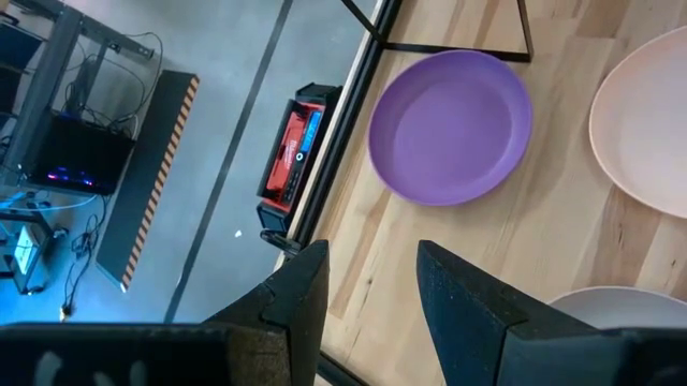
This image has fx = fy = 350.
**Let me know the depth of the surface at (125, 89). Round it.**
277 centimetres

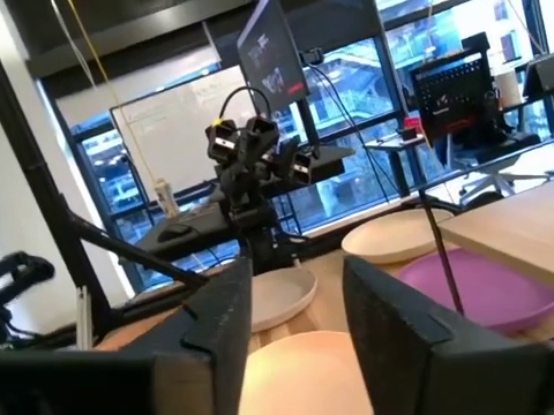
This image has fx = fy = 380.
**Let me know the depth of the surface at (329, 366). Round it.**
43 centimetres

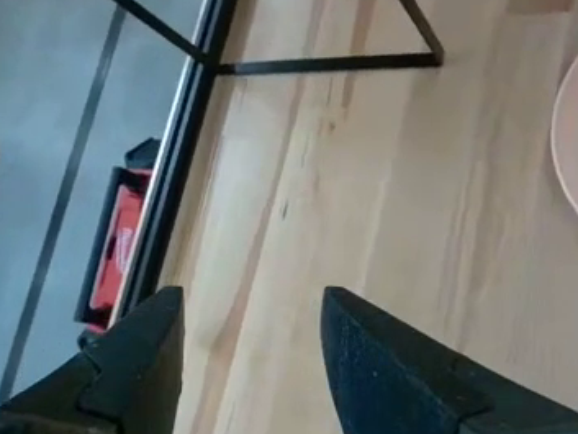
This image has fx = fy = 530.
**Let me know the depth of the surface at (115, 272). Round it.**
110 centimetres

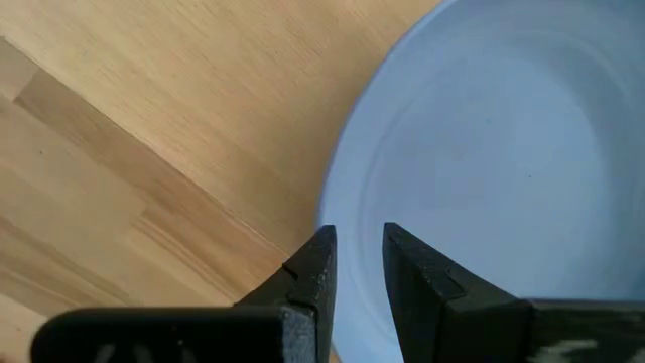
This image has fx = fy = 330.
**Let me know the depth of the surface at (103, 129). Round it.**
26 centimetres

